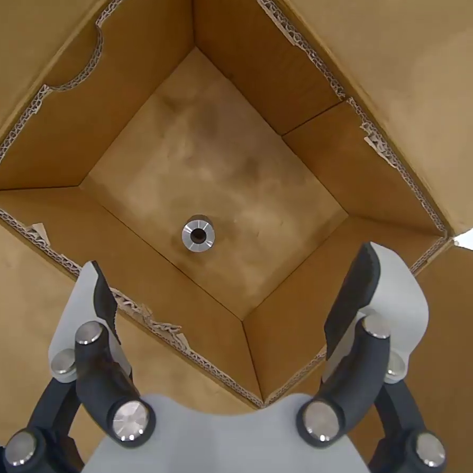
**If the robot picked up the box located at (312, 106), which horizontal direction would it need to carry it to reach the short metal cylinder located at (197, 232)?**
left

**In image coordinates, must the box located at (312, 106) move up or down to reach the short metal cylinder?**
down

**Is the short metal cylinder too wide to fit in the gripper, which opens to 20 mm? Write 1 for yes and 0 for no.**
1

